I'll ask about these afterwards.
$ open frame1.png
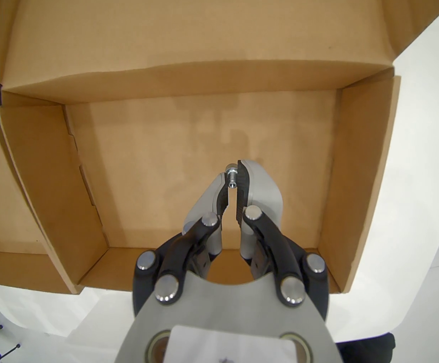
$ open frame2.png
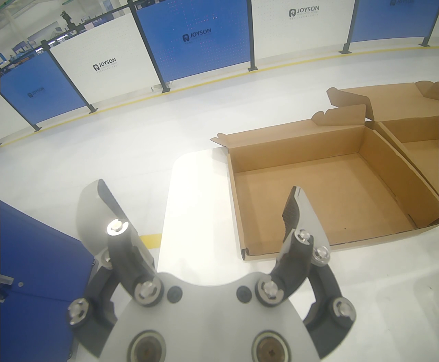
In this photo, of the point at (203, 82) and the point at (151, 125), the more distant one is the point at (203, 82).
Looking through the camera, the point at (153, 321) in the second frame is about 51 mm away.
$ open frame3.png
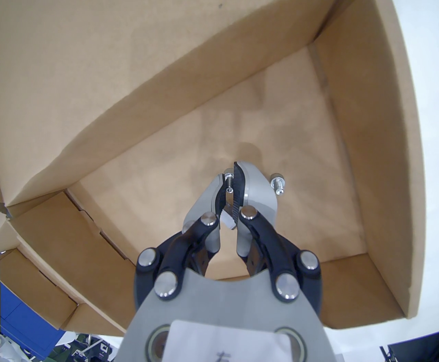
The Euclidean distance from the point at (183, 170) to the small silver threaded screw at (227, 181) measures 56 mm.
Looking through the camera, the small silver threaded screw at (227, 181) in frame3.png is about 126 mm away.
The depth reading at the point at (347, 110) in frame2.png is 362 mm.
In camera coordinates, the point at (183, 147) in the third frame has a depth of 151 mm.
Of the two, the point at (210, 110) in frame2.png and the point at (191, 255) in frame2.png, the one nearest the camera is the point at (191, 255) in frame2.png.
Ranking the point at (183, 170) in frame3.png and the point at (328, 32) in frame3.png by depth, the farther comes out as the point at (183, 170) in frame3.png.
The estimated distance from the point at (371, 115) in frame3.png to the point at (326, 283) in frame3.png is 161 mm.
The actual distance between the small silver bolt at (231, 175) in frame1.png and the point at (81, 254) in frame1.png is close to 221 mm.
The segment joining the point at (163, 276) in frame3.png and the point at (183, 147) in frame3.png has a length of 111 mm.
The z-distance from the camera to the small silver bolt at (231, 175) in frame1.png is 123 mm.
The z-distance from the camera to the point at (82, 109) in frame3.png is 84 mm.
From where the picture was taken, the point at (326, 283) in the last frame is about 158 mm away.
